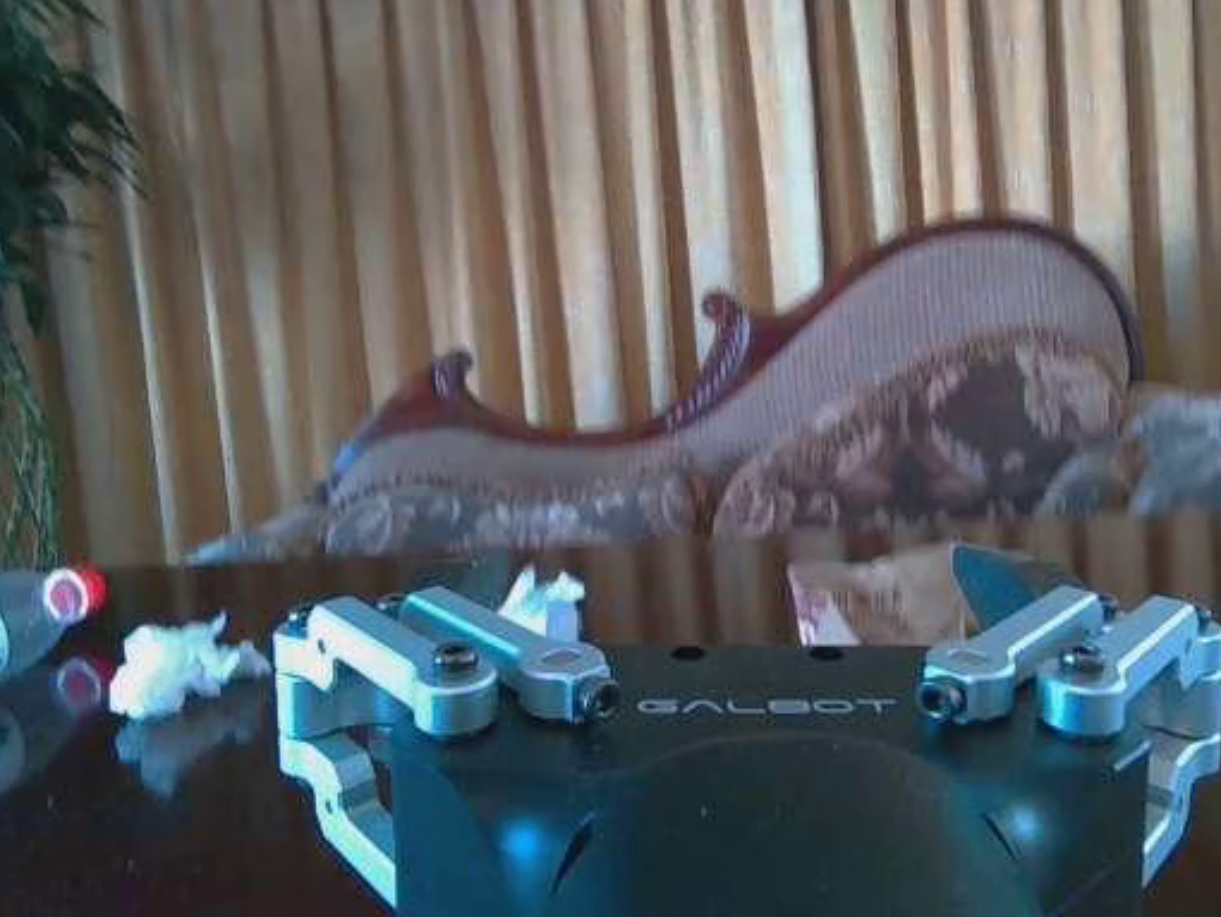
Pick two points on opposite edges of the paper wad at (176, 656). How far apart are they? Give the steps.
Actual size ≈ 4.1 cm
Opposite edges: (165, 629), (195, 699)
Size in the image = sqrt((195 - 165)^2 + (699 - 629)^2) = 76 px
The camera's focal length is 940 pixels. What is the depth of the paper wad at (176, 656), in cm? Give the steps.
Distance = focal length * actual size / size in the image = 940 * 4.1 / 76 = 50.7 cm
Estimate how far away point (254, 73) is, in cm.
250.4
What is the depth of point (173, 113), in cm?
253.1
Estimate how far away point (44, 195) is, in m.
2.02
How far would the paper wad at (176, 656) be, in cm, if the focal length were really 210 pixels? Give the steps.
Distance = focal length * actual size / size in the image = 210 * 4.1 / 76 = 11.3 cm
